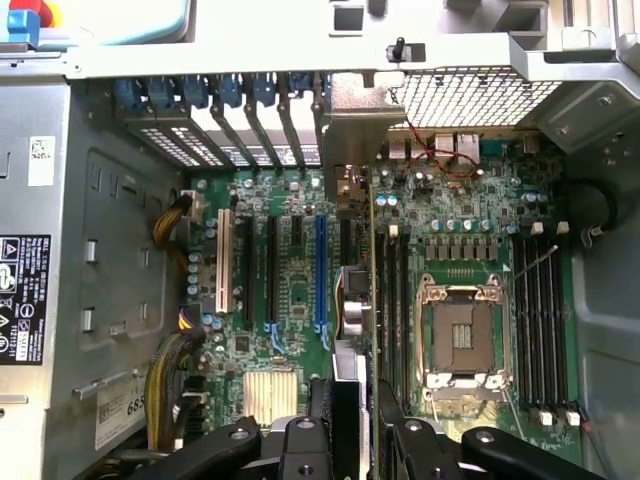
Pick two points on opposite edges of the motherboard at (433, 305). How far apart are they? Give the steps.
Physical size ≈ 30.8 cm
Edges: (201, 317), (571, 299)
Size in pixels = √((571 - 201)² + (317 - 299)²) = 370 px
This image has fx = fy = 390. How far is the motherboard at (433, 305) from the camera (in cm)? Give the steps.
Depth = focal length · physical size / size in pixels = 390 · 30.8 / 370 = 32.5 cm
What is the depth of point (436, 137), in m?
0.31
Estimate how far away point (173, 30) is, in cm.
35.5
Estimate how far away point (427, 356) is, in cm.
32.2
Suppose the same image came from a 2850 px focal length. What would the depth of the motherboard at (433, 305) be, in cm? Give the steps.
Depth = focal length · physical size / size in pixels = 2850 · 30.8 / 370 = 237.2 cm
